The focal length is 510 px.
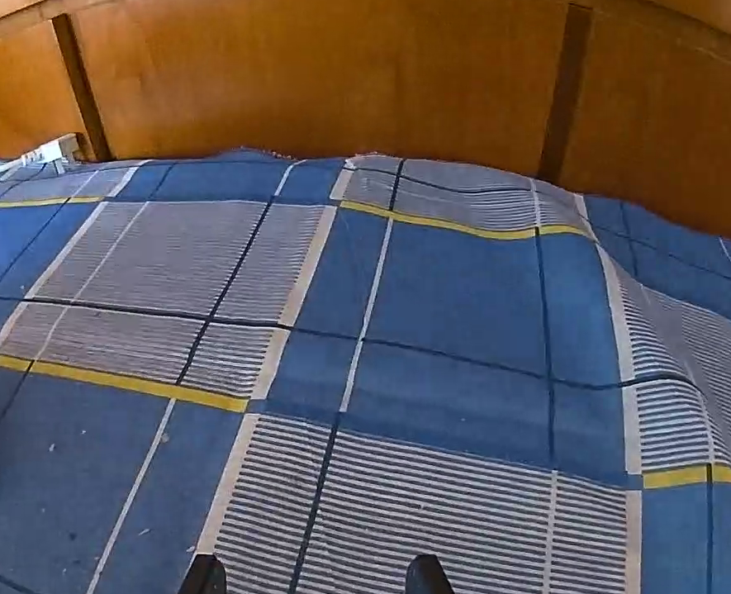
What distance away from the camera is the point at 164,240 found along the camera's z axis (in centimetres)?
30.7

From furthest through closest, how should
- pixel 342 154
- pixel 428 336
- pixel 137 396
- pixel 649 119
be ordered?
pixel 342 154 → pixel 649 119 → pixel 428 336 → pixel 137 396

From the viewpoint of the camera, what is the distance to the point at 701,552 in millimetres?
156

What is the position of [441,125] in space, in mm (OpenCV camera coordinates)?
(59, -135, 374)

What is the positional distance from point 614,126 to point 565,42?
75mm

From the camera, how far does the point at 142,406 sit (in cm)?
21.5

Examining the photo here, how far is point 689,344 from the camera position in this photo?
260mm

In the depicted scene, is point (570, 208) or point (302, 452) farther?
point (570, 208)

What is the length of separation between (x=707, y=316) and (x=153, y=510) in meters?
0.337

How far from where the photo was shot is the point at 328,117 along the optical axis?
0.385 m

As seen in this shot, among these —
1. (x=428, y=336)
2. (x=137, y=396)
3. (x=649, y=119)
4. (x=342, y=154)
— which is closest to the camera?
(x=137, y=396)

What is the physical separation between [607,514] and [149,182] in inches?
14.47

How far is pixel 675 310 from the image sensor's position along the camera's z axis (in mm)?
281

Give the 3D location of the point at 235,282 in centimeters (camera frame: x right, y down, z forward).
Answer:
(-7.1, -0.9, 27.5)

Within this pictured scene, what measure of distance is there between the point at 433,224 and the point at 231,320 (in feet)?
0.461

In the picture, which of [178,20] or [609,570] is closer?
[609,570]

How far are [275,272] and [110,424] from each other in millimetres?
122

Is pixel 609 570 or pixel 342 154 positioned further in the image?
pixel 342 154

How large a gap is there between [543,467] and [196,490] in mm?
146

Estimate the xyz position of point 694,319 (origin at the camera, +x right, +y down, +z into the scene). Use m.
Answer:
(0.209, 0.000, 0.277)

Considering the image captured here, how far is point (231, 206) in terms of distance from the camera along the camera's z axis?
330 mm

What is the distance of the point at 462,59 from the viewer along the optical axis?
0.337 m

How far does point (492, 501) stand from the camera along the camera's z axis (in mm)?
187
